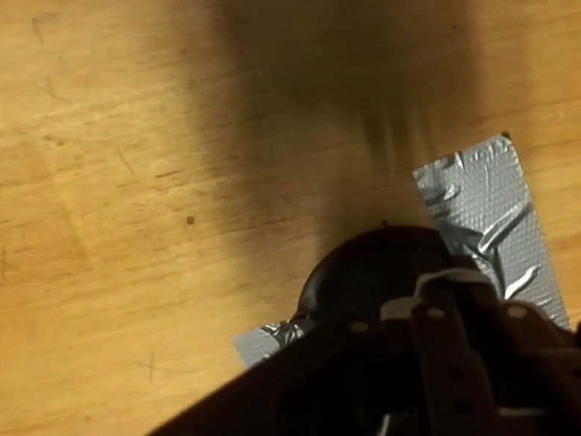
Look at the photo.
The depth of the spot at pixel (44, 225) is 27.0cm.
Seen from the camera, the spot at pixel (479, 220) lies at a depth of 26.0cm.
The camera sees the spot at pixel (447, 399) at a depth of 8.8cm.
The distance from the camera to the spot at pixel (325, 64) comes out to 24.0cm.
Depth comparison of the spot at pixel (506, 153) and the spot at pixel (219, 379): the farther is the spot at pixel (219, 379).
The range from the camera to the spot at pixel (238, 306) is 28.0cm.
